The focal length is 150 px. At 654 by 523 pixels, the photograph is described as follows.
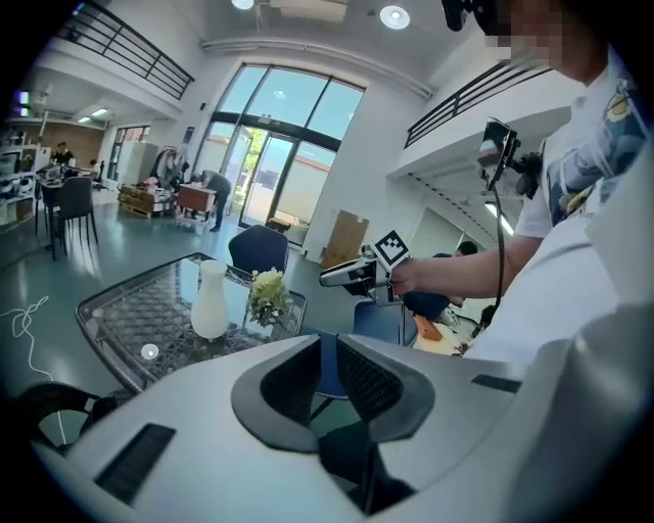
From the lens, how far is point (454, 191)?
2.60 metres

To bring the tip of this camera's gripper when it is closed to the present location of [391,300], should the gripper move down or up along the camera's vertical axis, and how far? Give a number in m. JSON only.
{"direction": "down", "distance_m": 0.037}

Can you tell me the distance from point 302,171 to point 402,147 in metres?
2.36

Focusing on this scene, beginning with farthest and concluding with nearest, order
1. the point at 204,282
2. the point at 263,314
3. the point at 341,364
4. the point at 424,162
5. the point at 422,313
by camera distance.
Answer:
the point at 424,162 > the point at 422,313 > the point at 263,314 > the point at 204,282 > the point at 341,364

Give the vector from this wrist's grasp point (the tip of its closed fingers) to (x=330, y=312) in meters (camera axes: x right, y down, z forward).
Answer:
(0.025, 0.658, 1.890)

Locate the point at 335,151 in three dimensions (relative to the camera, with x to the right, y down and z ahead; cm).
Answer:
(17.5, -247.3, 313.4)

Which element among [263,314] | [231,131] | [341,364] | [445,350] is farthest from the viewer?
[231,131]

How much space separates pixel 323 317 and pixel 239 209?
340.3cm

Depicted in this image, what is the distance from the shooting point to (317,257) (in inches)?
139.21

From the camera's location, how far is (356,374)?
0.08 m

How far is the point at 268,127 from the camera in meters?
2.88

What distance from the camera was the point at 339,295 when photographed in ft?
8.20

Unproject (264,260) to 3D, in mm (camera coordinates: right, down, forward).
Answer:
(-421, 13, 975)

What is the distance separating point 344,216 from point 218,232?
2666 millimetres

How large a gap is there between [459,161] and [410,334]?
2.65 m

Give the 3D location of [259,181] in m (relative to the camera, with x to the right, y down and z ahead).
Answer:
(-1.675, -1.891, 3.341)

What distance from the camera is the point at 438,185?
2.76 meters

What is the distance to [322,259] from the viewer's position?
352.3cm

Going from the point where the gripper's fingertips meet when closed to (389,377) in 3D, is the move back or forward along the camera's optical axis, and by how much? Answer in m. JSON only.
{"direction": "back", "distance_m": 0.052}

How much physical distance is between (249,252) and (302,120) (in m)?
3.73

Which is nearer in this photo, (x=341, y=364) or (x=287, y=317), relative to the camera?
(x=341, y=364)

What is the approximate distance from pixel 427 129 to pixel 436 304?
9.996 ft

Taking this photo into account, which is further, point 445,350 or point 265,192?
point 265,192

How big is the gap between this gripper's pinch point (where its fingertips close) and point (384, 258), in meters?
0.20

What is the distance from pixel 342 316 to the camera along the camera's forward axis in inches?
79.20

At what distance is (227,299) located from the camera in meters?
0.51

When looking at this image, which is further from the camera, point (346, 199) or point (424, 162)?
point (346, 199)
